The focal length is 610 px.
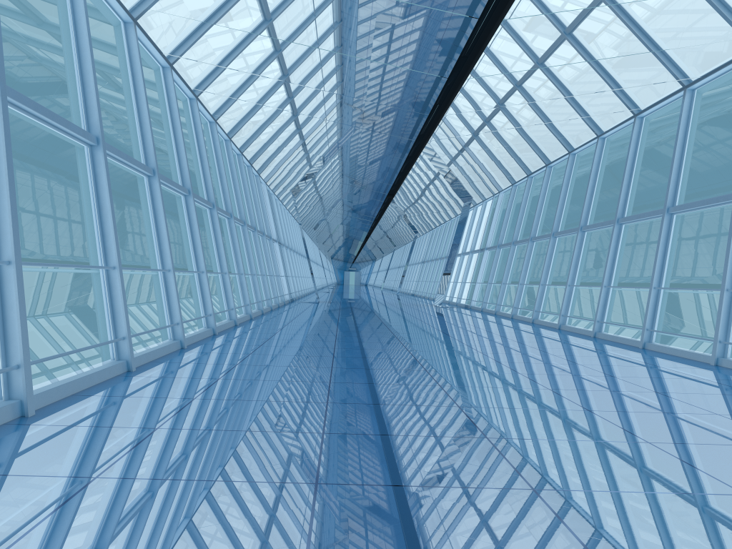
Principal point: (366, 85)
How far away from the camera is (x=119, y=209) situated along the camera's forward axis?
26.1 meters

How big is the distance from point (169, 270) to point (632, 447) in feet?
19.8

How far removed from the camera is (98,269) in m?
25.3

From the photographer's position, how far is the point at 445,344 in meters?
9.24

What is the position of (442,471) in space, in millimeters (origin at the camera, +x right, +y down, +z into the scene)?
(386, 1938, 3042)

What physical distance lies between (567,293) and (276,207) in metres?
13.5

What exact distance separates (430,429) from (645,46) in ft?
20.0

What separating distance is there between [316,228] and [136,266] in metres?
20.1

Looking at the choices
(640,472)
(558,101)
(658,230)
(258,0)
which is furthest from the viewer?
(658,230)

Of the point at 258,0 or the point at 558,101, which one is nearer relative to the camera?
the point at 258,0

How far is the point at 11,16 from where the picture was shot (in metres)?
39.9

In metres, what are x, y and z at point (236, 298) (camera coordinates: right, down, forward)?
(-4.61, 7.56, 21.52)

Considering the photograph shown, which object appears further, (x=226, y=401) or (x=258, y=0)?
(x=258, y=0)

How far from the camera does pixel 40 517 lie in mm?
2304

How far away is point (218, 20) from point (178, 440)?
564 centimetres

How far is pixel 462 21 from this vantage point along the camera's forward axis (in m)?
6.51

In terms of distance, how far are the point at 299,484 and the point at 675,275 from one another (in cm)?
3428

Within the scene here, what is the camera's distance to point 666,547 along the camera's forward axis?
7.32 ft

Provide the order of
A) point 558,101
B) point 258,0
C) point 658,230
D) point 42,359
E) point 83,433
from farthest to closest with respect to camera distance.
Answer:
1. point 658,230
2. point 558,101
3. point 258,0
4. point 42,359
5. point 83,433

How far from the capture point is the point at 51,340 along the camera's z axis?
26.9 m

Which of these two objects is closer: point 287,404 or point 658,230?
point 287,404

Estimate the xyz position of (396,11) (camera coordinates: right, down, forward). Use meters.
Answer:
(0.33, -0.81, 6.65)

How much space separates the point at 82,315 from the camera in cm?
2547
